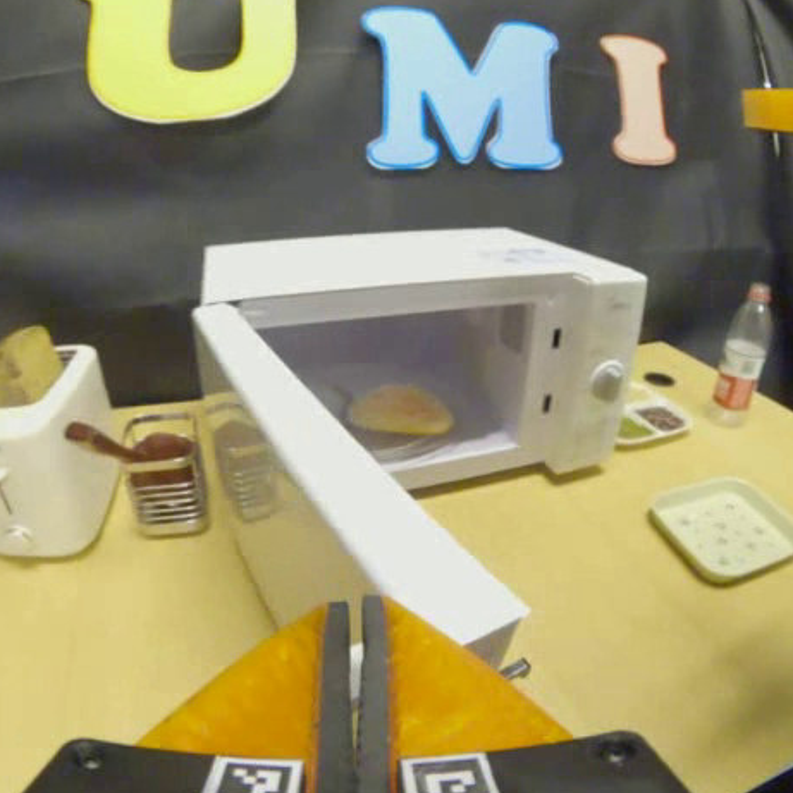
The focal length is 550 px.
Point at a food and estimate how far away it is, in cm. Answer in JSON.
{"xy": [401, 411], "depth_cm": 65.3}
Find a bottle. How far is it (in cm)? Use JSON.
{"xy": [754, 317], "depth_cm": 61.9}
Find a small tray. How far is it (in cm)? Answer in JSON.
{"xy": [731, 532], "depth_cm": 47.9}
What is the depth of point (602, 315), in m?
0.516
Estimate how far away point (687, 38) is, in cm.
82.9
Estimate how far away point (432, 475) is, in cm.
59.9
